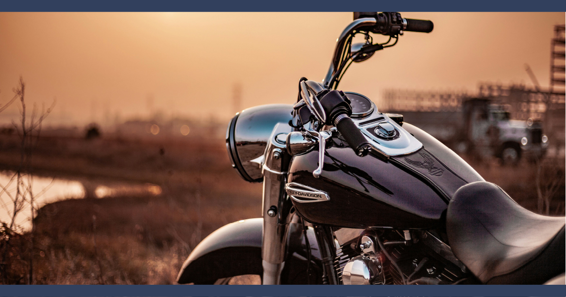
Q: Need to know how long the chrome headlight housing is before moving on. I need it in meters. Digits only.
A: 0.262
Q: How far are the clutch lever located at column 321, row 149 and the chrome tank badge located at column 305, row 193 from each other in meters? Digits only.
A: 0.156
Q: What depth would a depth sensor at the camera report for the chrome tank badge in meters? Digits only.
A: 1.187
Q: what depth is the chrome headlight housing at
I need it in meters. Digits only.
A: 1.426
